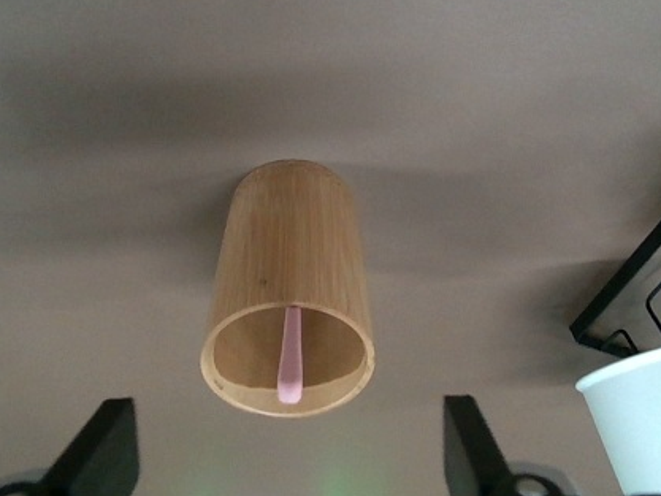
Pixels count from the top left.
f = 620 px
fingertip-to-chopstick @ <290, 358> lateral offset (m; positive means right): -0.008
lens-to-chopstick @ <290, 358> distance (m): 0.293
